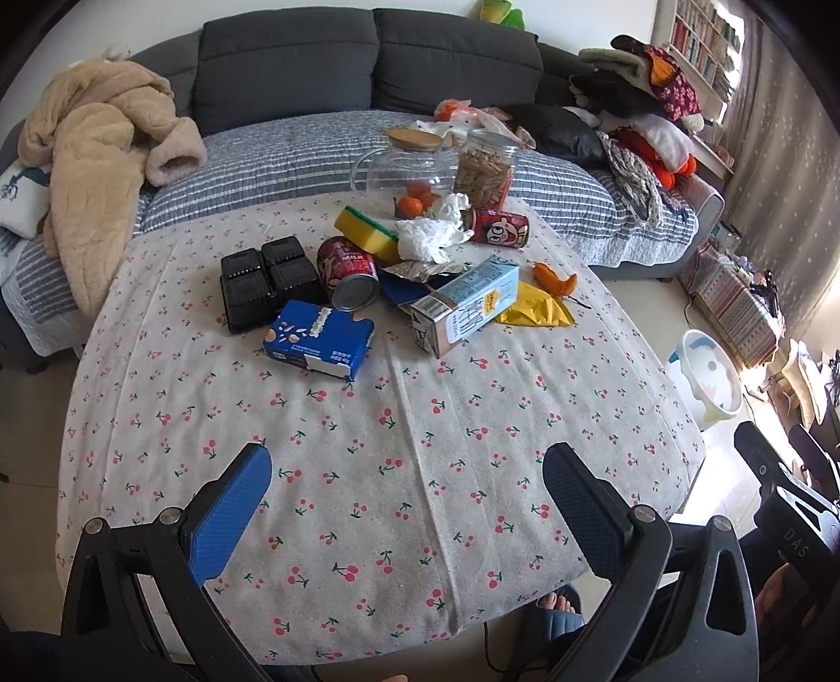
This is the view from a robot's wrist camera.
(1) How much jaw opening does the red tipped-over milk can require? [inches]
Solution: approximately 2.3 inches
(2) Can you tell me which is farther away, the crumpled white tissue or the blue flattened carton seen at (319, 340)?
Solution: the crumpled white tissue
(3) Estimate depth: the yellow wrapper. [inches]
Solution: approximately 14.2 inches
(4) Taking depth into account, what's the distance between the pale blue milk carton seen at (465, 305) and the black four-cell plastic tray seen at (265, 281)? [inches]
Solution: approximately 8.1 inches
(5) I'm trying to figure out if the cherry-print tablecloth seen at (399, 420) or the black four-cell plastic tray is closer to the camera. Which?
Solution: the cherry-print tablecloth
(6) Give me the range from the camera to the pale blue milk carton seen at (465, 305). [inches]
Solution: approximately 11.3 inches
